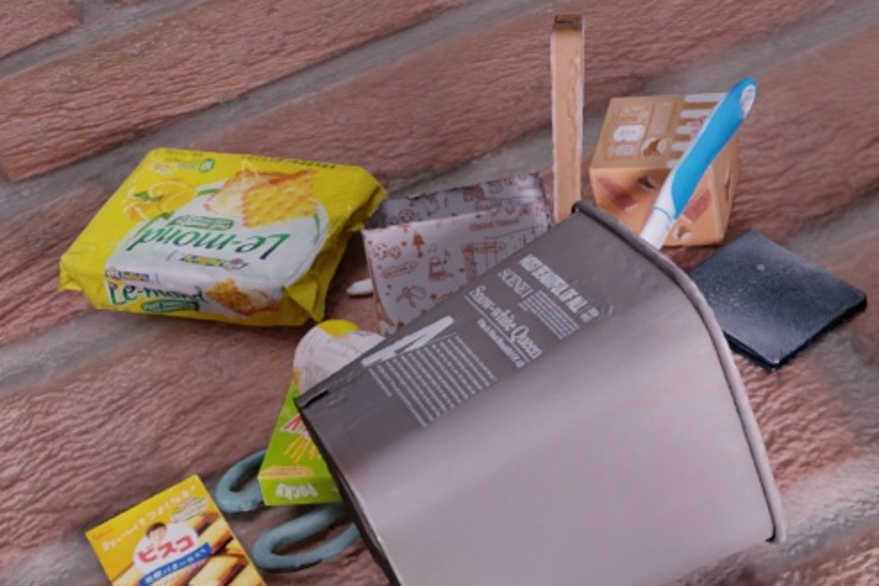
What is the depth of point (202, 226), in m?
1.289
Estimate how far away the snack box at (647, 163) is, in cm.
125.5
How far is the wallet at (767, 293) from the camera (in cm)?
117.7
